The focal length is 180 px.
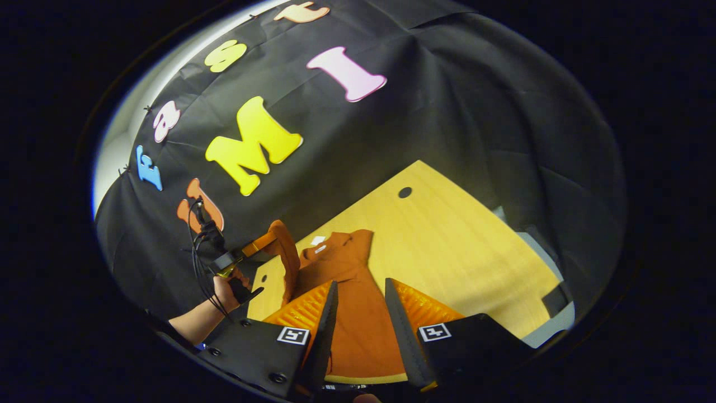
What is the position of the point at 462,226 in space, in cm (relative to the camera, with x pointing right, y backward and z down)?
(25.3, -38.3, 5.7)

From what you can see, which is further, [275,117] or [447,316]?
[275,117]

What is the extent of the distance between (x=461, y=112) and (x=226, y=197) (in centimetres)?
112.1

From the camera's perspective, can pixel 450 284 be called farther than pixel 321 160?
No

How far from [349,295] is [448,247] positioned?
296 mm

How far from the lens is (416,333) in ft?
0.22

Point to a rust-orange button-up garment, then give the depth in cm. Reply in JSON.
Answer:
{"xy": [352, 302], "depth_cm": 41.1}

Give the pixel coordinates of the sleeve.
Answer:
(285, 257)

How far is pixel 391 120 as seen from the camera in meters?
0.60

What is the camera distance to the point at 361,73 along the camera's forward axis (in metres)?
0.48

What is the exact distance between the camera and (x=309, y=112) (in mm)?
537

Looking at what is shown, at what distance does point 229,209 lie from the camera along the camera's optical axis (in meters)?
0.66

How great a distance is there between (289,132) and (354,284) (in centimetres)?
60.2

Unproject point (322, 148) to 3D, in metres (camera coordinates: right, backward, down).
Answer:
(-0.130, -0.610, -0.236)

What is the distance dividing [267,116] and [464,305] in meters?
0.83

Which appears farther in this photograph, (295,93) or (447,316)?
(295,93)

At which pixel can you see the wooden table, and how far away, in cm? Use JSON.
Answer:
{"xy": [447, 252], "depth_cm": 36.4}

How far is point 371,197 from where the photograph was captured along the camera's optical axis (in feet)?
2.42

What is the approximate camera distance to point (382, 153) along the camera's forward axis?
66.8 cm

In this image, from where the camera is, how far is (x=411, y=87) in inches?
20.98
